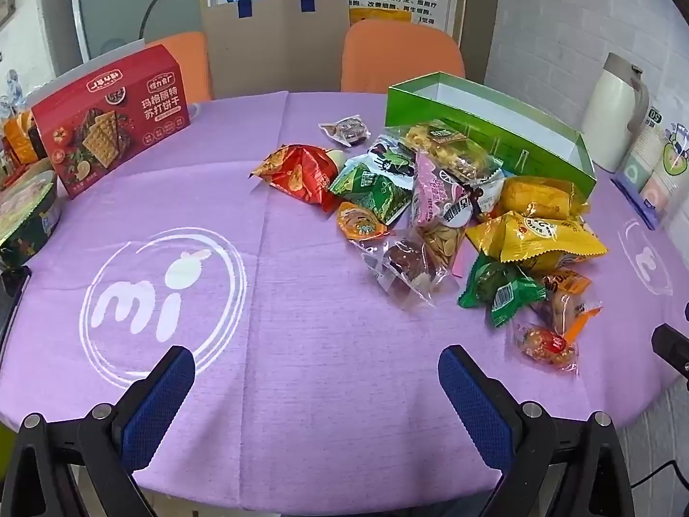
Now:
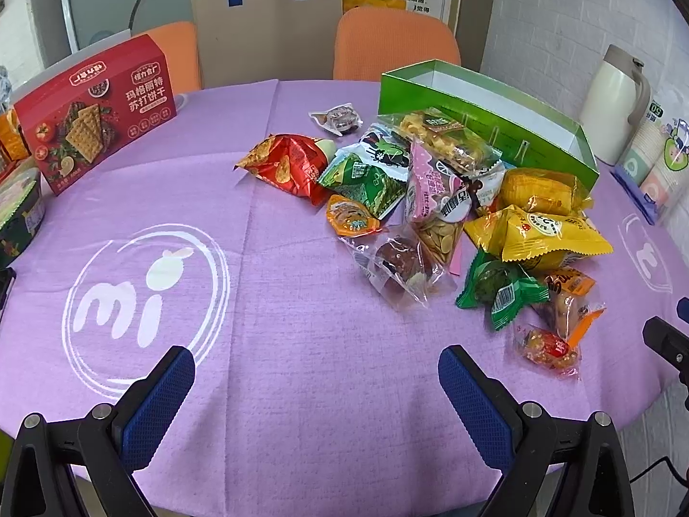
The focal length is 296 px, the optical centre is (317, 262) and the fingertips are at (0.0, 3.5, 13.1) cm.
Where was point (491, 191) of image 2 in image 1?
[492, 198]
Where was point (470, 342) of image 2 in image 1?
[472, 339]
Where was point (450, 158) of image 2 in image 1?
[453, 168]
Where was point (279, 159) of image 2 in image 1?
[292, 168]
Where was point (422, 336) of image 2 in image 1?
[427, 333]
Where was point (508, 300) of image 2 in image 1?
[507, 299]
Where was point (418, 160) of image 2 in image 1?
[423, 169]
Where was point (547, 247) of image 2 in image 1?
[542, 248]
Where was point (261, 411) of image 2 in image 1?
[275, 401]
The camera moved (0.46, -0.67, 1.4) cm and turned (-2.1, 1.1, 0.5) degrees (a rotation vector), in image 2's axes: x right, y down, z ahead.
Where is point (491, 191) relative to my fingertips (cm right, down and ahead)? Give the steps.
In image 1: (492, 198)
Lens distortion: too large to triangulate
Depth by eye: about 20.4 cm
Right of the camera: about 14.1 cm
Down from the camera: about -5.7 cm
Offset = (right, down, depth) - fingertips = (14.1, -5.7, 20.4) - (0.0, 3.5, 13.1) = (14.1, -9.2, 7.3) cm
Between the fingers? no
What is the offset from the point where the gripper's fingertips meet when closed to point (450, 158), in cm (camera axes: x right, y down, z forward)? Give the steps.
In image 1: (453, 168)
Lens distortion: too large to triangulate
Depth by eye: about 21.0 cm
Right of the camera: about 10.7 cm
Down from the camera: about -8.3 cm
Offset = (right, down, depth) - fingertips = (10.7, -8.3, 21.0) - (0.0, 3.5, 13.1) = (10.7, -11.8, 7.9) cm
Between the fingers? no
